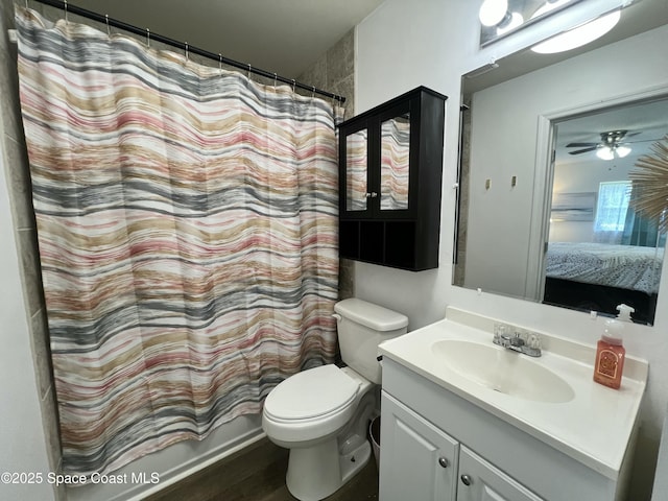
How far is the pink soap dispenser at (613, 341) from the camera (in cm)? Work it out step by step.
Endpoints: (619, 304), (605, 386)
Real span ≈ 24.4 cm
Span in pixels = √((619 - 605)² + (386 - 304)²) = 83 px
Focal length ≈ 270 px
Depth = focal length × real span / span in pixels = 270 × 24.4 / 83 = 79.4 cm
